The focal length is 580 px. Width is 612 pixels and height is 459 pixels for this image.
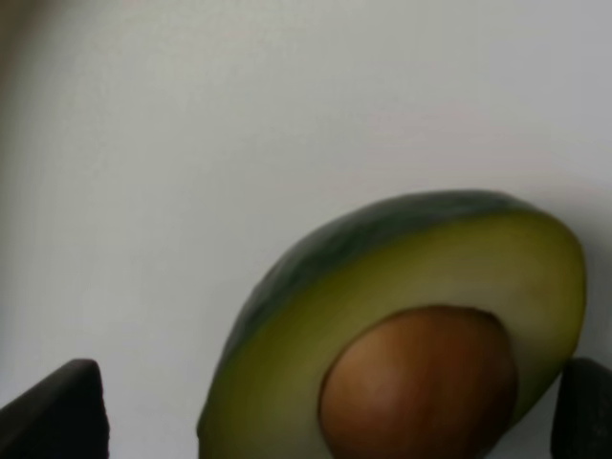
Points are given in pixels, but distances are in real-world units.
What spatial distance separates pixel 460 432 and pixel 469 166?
0.062 meters

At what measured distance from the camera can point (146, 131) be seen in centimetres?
14.7

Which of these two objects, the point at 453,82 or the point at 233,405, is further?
the point at 453,82

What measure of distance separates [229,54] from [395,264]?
0.069m

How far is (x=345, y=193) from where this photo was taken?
14.1 cm

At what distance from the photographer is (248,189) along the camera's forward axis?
0.481 feet

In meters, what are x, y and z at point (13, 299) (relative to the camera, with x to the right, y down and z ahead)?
(-0.088, 0.021, 0.175)

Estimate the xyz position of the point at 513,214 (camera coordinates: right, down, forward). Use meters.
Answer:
(0.035, -0.003, 0.098)

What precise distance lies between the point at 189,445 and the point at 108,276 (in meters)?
0.060

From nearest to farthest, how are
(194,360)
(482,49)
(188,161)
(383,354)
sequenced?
(383,354), (482,49), (188,161), (194,360)

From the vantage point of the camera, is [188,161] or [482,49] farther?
[188,161]

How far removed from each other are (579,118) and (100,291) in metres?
0.131

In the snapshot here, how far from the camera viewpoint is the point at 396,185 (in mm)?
138

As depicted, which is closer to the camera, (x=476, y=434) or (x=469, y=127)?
(x=476, y=434)

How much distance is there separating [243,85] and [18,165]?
0.221 ft

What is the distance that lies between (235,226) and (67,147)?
4.8cm

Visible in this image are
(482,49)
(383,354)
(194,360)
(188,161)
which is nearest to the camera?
(383,354)

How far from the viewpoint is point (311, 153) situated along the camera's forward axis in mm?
140

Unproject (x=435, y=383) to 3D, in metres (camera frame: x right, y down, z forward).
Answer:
(0.020, 0.025, 0.094)

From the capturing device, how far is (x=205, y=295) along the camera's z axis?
6.33 inches

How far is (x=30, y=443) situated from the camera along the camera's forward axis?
0.084 metres

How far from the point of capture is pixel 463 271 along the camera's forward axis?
0.318 ft

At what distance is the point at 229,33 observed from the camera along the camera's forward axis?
5.26 inches
